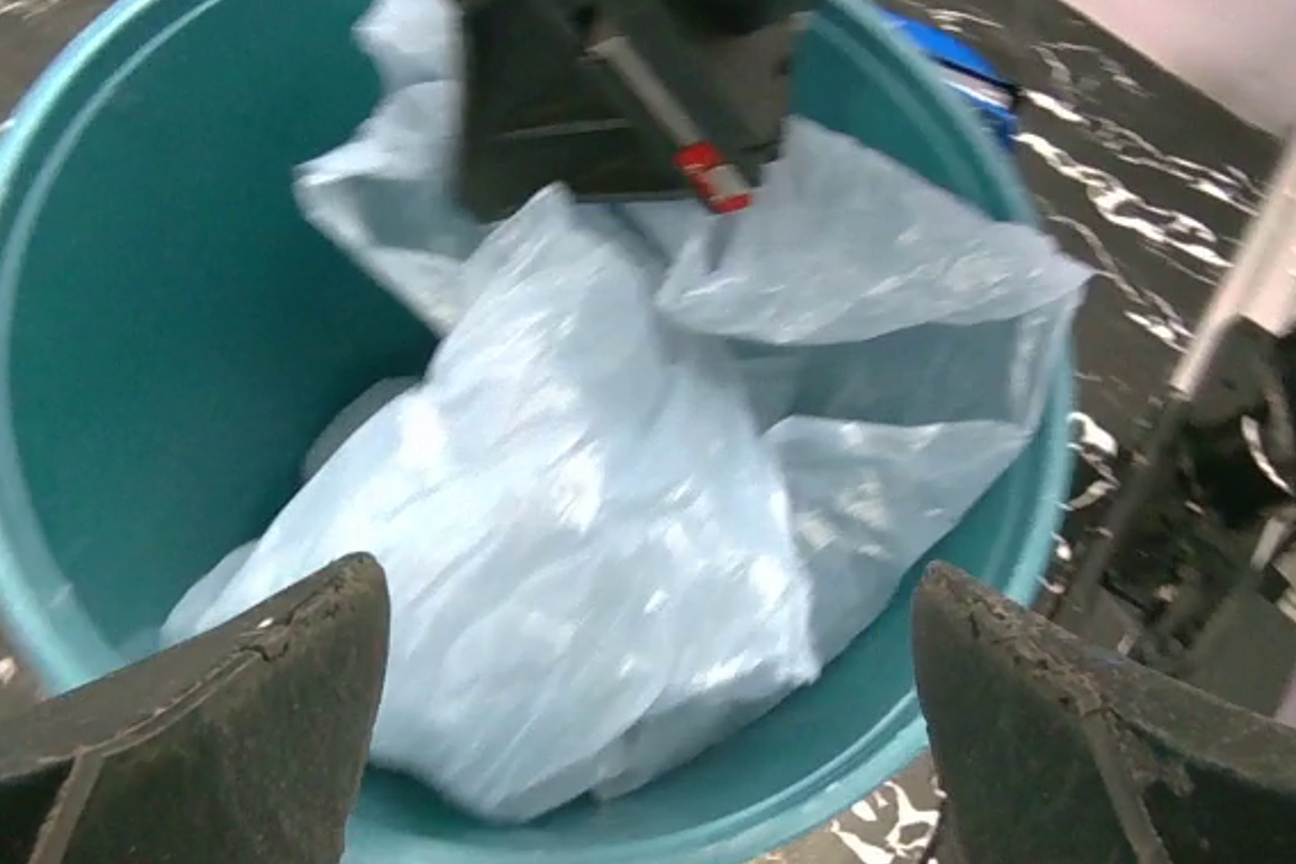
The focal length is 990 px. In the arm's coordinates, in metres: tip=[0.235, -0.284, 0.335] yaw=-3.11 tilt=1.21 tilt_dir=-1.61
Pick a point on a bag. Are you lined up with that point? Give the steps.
Bag: at (582, 518)
Spot straight below the gripper: (600, 631)
Gap right in the picture ≈ -0.004 m
Gap up in the picture ≈ 0.021 m
Picture right, in the arm's axes = (cos(yaw), sin(yaw)) = (cos(-3.11), sin(-3.11)) = (-1.000, -0.032)
Picture up, in the arm's axes = (-sin(yaw), cos(yaw)) = (0.032, -1.000)
Move = gap right × picture right + gap up × picture up = -0.004 × (-1.000, -0.032) + 0.021 × (0.032, -1.000) = (0.005, -0.021) m
Goal = tip + move = (0.235, -0.284) + (0.005, -0.021) = (0.240, -0.305) m
Length of the move = √(0.005² + (-0.021)²) = 0.022 m
Lined up (within 0.02 m)? 0.022 ≥ 0.02, so no
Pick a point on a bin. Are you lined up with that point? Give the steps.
Bin: at (55, 361)
Spot straight below the gripper: (600, 631)
Gap right in the picture ≈ -0.122 m
Gap up in the picture ≈ 0.060 m
Picture right, in the arm's axes = (cos(yaw), sin(yaw)) = (cos(-3.11), sin(-3.11)) = (-1.000, -0.032)
Picture up, in the arm's axes = (-sin(yaw), cos(yaw)) = (0.032, -1.000)
Move = gap right × picture right + gap up × picture up = -0.122 × (-1.000, -0.032) + 0.060 × (0.032, -1.000) = (0.124, -0.056) m
Goal = tip + move = (0.235, -0.284) + (0.124, -0.056) = (0.359, -0.340) m
Length of the move = √(0.124² + (-0.056)²) = 0.136 m
Lined up (within 0.02 m)? 0.136 ≥ 0.02, so no
